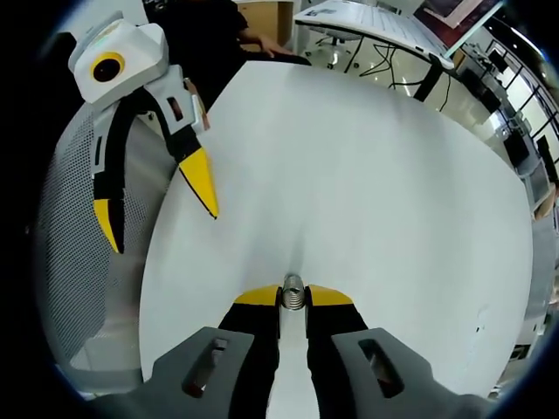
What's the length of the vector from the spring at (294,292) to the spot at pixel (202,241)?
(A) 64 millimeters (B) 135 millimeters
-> (B)
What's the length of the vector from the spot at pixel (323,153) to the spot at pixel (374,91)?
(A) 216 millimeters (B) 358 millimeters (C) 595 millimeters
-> (A)
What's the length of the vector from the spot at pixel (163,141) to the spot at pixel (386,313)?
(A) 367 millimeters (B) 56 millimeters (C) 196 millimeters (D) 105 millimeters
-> (A)
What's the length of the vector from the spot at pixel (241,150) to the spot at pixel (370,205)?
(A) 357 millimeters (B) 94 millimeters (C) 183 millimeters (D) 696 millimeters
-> (C)
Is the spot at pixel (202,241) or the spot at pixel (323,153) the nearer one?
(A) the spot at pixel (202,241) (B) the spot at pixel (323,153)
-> (A)
